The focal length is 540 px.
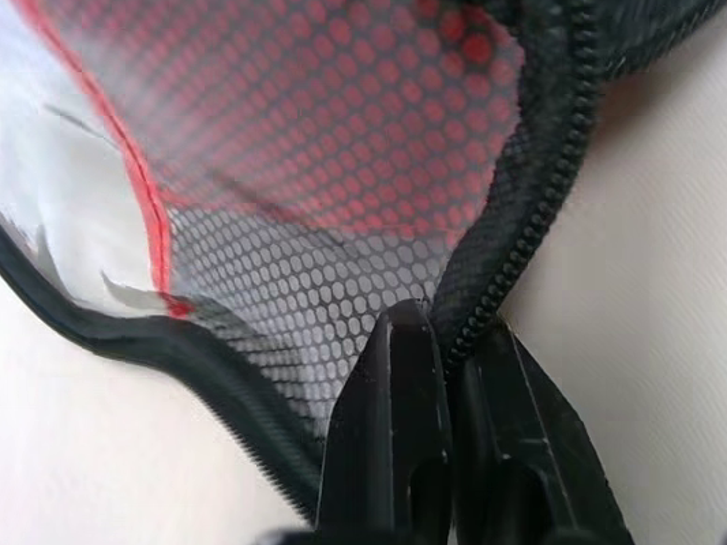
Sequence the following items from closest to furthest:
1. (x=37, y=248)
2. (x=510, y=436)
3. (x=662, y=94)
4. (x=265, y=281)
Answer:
(x=510, y=436) < (x=662, y=94) < (x=265, y=281) < (x=37, y=248)

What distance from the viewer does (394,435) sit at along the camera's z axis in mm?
62

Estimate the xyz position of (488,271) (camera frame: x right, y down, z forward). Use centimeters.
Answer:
(1.8, 0.0, 7.5)

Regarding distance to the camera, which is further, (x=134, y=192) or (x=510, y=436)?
(x=134, y=192)

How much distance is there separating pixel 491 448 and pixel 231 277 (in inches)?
3.68

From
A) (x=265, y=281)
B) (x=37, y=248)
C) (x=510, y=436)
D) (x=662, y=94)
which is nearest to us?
(x=510, y=436)

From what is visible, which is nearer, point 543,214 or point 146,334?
point 543,214

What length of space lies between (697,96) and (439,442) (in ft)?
0.24

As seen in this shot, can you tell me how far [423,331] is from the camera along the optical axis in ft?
0.24

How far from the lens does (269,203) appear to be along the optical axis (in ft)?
0.40

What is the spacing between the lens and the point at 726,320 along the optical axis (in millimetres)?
86

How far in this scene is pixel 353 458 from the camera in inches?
2.45

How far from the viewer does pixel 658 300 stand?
0.09 metres

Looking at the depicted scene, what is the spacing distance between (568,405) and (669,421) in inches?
1.34

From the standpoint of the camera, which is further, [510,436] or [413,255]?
[413,255]

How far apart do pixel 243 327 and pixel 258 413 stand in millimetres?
24

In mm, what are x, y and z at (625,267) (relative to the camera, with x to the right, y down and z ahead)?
(47, -1, 93)

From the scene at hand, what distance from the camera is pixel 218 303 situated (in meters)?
0.14

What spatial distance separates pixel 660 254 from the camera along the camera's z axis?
0.09 metres

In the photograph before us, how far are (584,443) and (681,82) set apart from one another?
0.07 m

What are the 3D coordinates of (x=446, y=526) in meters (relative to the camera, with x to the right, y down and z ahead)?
(0.010, 0.032, 0.066)

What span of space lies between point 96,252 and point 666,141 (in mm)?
168

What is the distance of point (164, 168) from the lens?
15.1cm
